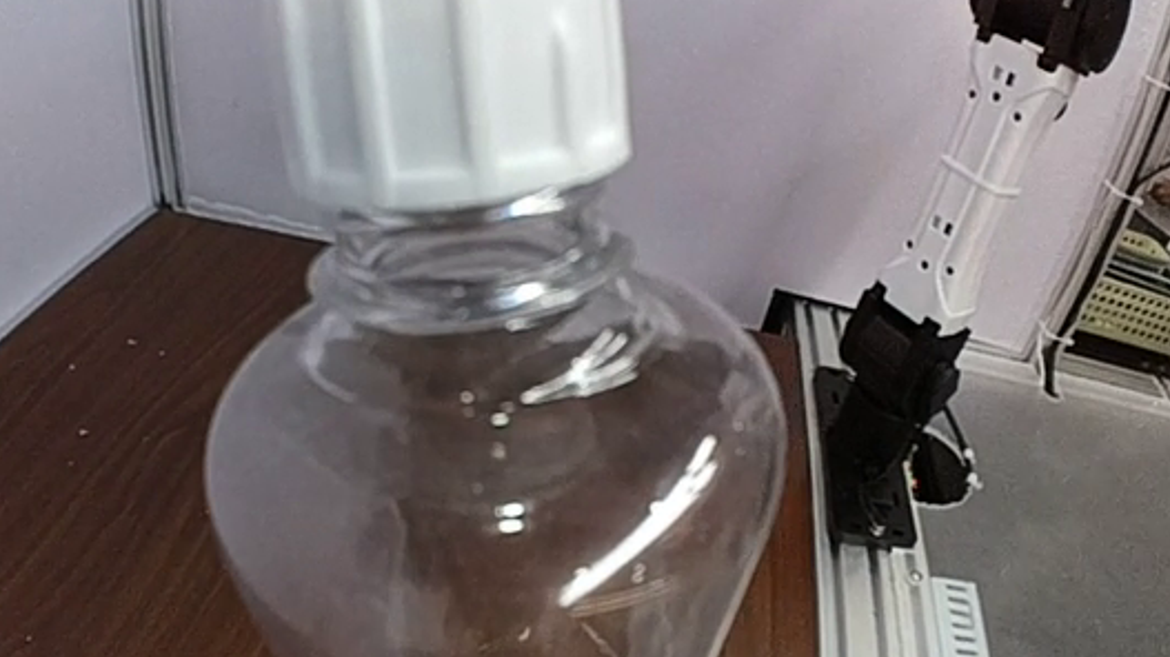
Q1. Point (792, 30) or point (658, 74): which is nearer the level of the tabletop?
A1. Point (658, 74).

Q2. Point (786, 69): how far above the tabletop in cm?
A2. 23.5 cm.

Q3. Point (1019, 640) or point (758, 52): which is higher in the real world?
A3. Point (758, 52).

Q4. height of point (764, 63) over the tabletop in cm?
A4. 23.6 cm.

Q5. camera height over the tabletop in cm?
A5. 39.0 cm.

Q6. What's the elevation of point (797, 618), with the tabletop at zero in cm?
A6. 0.0 cm.

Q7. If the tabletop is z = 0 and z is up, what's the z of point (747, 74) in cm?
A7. 22.2 cm.

